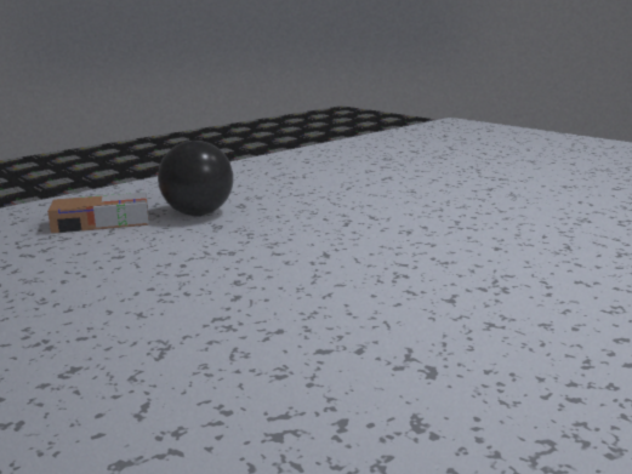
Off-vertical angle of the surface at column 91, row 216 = 0 degrees
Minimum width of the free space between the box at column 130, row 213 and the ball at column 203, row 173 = 1.3 centimeters
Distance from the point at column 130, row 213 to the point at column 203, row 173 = 7.2 centimeters
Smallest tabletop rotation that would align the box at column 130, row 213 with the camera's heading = 76 degrees
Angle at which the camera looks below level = 20 degrees
